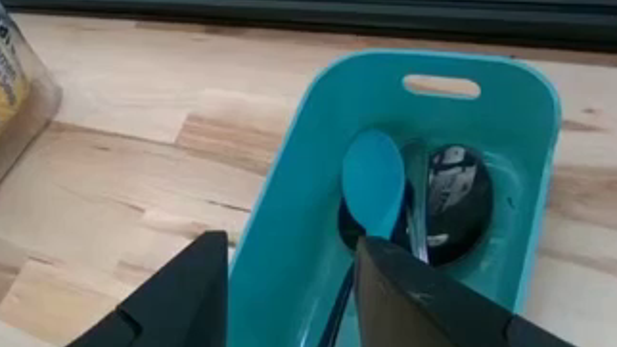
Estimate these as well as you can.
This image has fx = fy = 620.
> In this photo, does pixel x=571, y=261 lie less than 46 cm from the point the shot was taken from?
yes
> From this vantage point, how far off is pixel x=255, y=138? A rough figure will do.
About 36 cm from the camera.
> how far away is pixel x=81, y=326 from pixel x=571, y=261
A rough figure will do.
Close to 24 cm.
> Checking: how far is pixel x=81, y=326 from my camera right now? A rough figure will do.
I'd estimate 32 cm.
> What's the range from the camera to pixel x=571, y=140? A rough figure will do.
Close to 30 cm.
